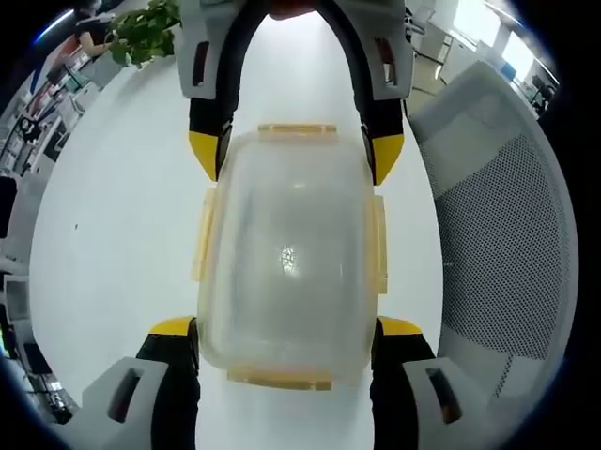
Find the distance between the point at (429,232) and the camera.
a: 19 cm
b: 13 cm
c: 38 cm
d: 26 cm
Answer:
a
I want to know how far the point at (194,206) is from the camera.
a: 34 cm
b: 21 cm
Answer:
b
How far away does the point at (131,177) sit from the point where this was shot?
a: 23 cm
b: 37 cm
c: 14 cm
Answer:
a
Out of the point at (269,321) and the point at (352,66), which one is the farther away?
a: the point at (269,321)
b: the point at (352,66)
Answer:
a
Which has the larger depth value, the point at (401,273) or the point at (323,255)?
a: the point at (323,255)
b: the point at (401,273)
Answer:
b
